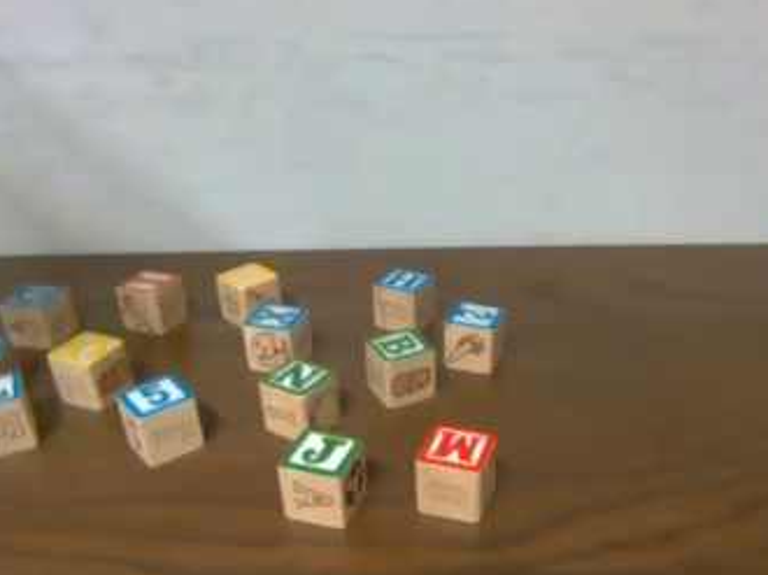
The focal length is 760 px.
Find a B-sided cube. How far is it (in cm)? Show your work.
Location: (324, 466)
Edges: (278, 469), (367, 487)
Size in pixels = sqrt((367 - 278)^2 + (487 - 469)^2) = 91 px
Actual size: about 4.1 cm
Distance from the camera = focal length * actual size / size in pixels = 760 * 4.1 / 91 = 34.2 cm
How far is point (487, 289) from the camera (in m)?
0.545
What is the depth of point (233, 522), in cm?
34.2
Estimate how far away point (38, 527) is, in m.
0.339
